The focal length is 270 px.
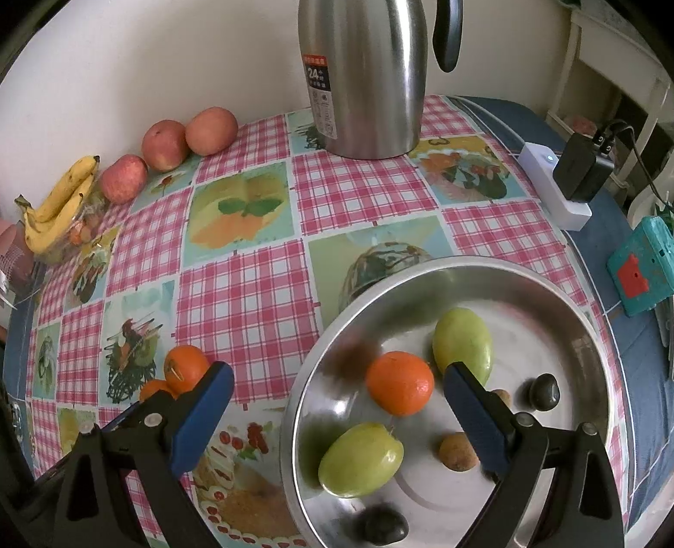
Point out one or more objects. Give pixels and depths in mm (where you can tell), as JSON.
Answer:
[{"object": "steel jug", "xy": [364, 75], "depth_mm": 187}, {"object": "white power strip", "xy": [554, 188], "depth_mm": 198}, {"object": "steel bowl", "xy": [567, 304]}, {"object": "tabletop", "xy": [247, 304], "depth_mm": 198}]

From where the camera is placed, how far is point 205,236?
236 millimetres

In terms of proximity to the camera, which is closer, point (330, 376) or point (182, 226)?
point (330, 376)

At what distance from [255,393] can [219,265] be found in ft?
0.380

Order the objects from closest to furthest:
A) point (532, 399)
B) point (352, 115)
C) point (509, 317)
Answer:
point (532, 399), point (509, 317), point (352, 115)

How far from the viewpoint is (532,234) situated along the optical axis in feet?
0.666

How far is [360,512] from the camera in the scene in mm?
116

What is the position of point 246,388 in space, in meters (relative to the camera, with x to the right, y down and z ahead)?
(-0.065, 0.080, 0.167)

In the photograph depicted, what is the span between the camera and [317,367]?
14.1 cm

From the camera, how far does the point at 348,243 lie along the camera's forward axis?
0.702 feet

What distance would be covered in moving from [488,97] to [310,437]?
1.822ft

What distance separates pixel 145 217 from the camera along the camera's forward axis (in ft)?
0.885

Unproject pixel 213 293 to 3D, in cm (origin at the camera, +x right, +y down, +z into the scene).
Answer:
(-10.4, 1.5, 20.6)

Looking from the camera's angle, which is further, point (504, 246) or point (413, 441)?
point (504, 246)

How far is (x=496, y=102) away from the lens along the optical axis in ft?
1.113

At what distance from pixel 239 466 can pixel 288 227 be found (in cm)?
19.7

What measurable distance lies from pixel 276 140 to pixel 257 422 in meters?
0.316

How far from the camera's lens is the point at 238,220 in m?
0.239
